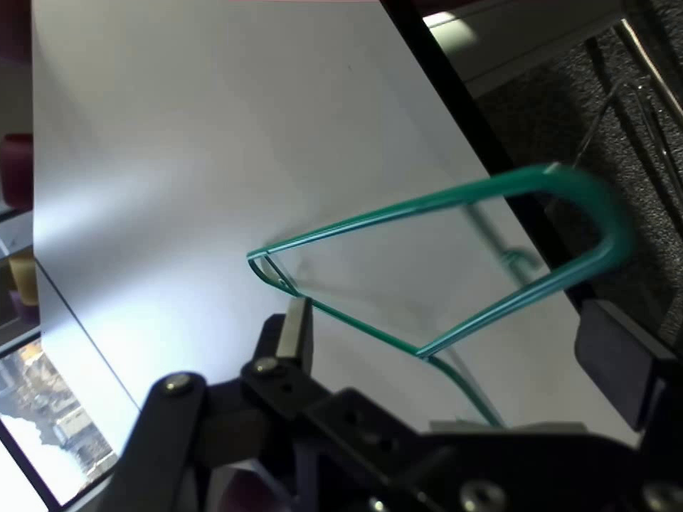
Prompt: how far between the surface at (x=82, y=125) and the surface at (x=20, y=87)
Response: 2640 mm

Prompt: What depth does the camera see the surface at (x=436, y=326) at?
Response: 379 mm

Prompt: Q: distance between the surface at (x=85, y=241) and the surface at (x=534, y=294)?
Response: 928 mm

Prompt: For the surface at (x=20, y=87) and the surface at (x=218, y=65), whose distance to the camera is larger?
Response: the surface at (x=20, y=87)

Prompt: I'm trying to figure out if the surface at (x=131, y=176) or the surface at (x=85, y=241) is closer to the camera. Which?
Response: the surface at (x=131, y=176)

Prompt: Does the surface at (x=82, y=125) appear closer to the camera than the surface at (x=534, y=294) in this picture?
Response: no

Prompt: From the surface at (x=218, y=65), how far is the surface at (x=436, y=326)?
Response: 279 mm

